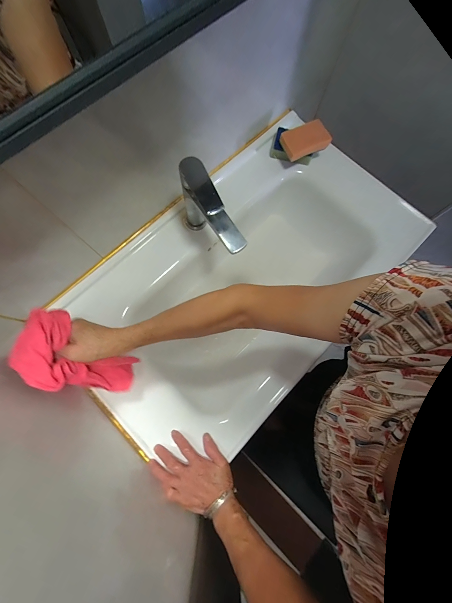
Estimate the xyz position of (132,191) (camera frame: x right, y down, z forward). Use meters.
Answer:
(-0.189, -0.223, 0.501)

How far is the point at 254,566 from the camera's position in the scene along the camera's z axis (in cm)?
31.9

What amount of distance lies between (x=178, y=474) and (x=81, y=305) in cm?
37.0

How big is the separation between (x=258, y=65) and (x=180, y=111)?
27.2 centimetres

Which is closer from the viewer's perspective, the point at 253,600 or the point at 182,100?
the point at 253,600

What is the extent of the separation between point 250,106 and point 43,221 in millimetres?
627

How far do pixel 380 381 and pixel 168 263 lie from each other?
1.634 ft

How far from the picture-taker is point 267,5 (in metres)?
0.41

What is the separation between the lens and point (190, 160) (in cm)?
41.8

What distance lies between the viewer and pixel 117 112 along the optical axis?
421 millimetres

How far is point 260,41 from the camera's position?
49.5cm

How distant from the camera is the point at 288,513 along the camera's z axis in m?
1.10

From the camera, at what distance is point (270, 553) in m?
0.33

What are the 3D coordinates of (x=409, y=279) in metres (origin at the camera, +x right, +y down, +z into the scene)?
(0.159, -0.019, 0.214)

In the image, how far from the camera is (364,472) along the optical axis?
0.23 m

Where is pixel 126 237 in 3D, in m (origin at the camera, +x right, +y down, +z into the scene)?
(-0.219, -0.140, 0.543)

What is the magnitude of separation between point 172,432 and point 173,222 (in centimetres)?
44.2

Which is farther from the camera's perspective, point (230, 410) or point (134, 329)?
point (230, 410)

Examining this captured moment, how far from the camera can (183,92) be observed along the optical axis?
0.43 meters

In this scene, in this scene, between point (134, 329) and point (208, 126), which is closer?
point (134, 329)

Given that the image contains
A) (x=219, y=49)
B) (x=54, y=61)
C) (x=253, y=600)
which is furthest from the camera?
(x=219, y=49)

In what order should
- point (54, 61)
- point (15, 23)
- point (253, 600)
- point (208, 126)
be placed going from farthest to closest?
1. point (208, 126)
2. point (54, 61)
3. point (15, 23)
4. point (253, 600)

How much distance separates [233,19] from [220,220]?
0.42 metres
